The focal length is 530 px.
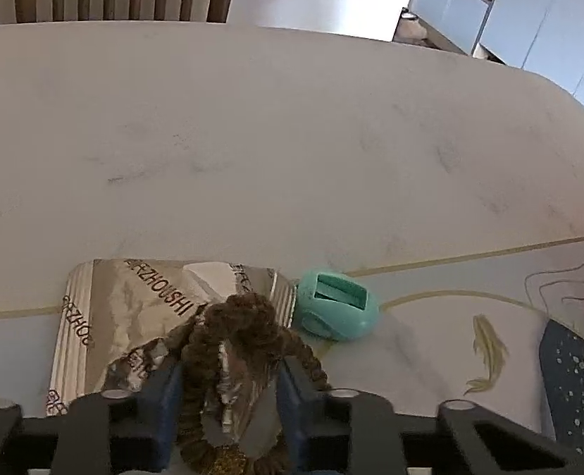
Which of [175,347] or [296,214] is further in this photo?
[296,214]

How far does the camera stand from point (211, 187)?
286 mm

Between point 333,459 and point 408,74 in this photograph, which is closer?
point 333,459

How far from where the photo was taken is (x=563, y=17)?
6.478 feet

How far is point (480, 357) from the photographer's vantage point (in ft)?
0.811

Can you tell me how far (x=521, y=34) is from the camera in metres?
2.218

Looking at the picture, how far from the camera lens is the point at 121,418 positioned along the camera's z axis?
0.095 meters

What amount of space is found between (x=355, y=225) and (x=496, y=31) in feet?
8.211

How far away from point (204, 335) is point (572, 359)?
0.712ft

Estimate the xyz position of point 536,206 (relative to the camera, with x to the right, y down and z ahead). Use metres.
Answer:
(0.183, -0.023, 0.365)

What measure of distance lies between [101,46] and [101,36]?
19 mm

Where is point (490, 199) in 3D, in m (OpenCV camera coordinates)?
(0.140, -0.027, 0.353)

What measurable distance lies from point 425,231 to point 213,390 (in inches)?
7.35

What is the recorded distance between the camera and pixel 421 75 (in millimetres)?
477

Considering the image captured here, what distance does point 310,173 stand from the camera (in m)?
0.318

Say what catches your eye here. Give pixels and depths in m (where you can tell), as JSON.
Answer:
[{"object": "silver packet", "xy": [122, 316], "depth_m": 0.174}, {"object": "brown hair tie", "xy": [235, 380]}, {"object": "marble table", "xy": [165, 126], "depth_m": 0.316}]

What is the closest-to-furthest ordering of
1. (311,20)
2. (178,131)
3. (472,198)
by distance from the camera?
(178,131) → (472,198) → (311,20)

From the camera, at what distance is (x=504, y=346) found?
0.839 feet
